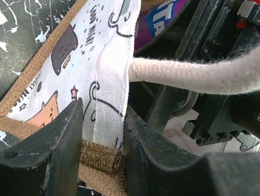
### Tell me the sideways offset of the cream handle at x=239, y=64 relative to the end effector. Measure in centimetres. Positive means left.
-4.5

